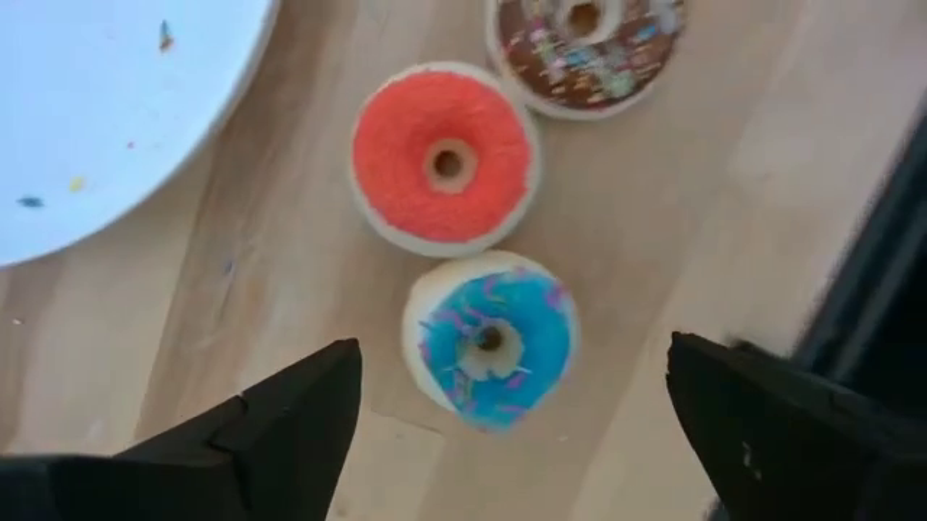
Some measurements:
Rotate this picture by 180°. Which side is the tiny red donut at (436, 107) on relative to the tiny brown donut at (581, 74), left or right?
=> right
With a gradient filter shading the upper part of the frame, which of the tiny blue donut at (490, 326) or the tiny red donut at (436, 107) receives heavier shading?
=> the tiny red donut
